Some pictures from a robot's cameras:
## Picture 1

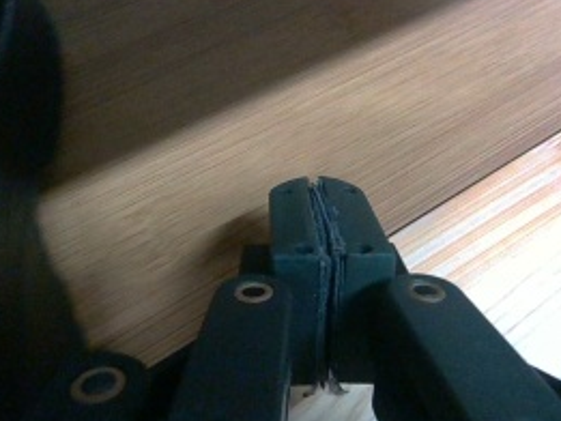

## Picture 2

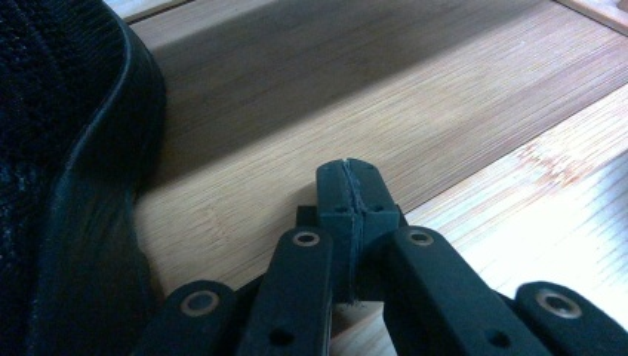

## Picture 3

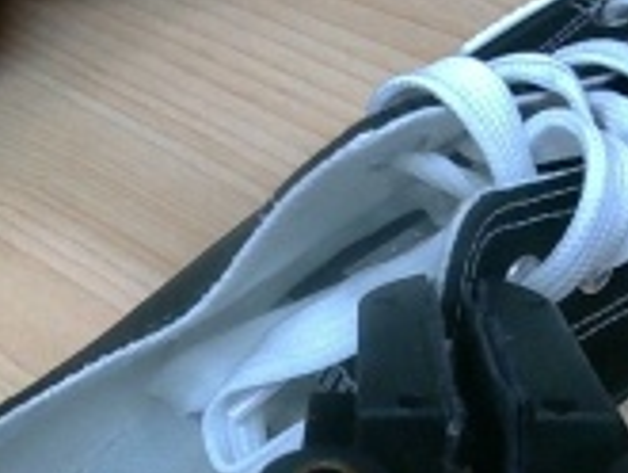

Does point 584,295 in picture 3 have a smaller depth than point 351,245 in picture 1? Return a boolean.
False
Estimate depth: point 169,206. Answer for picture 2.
12.5 cm
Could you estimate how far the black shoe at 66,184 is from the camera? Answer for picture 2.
9.0 cm
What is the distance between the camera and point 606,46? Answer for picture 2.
14.6 cm
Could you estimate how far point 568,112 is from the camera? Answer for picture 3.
12.1 cm
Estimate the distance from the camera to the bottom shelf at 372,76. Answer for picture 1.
15.0 cm
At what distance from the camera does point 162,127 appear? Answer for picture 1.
14.0 cm
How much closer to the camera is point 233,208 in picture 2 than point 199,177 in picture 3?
9.0 cm
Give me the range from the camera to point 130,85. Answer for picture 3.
22.7 cm
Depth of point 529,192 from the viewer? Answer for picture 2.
11.4 cm
